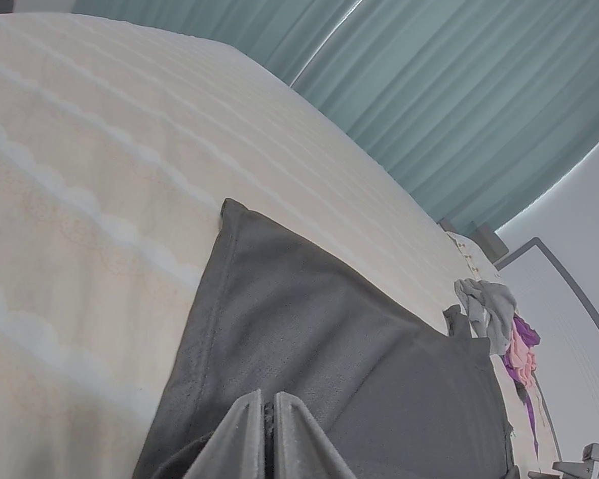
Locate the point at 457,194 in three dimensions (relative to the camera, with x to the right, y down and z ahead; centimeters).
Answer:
(106.6, -31.3, 166.0)

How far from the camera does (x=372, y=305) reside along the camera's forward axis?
0.262m

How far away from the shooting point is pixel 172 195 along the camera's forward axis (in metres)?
0.181

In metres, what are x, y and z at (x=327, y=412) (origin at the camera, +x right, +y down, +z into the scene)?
(0.019, 0.105, 0.142)

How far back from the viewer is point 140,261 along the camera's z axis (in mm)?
131

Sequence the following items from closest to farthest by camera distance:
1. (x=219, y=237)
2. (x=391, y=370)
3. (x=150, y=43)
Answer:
(x=219, y=237)
(x=391, y=370)
(x=150, y=43)

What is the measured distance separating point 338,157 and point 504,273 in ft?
5.146

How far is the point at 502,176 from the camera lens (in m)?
1.538

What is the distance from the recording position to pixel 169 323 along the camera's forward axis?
12.0cm

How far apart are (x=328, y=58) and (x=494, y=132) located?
1.077 m

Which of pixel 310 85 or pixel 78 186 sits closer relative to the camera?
pixel 78 186

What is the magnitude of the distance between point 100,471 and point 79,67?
0.360 meters

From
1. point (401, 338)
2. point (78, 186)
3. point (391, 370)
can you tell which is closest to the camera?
point (78, 186)

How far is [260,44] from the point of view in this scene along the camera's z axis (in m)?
1.275

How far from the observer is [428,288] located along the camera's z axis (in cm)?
47.3

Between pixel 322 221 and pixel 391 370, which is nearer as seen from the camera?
pixel 391 370

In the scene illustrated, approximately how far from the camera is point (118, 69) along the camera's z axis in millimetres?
253

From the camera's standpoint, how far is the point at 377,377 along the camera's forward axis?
0.198 meters

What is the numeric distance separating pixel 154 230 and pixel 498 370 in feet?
2.624

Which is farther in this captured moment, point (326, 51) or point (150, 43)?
point (326, 51)

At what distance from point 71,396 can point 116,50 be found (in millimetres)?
442

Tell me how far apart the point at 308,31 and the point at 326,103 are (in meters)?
0.409

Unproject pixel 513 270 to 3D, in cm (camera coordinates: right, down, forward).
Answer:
(138.1, 16.6, 144.6)
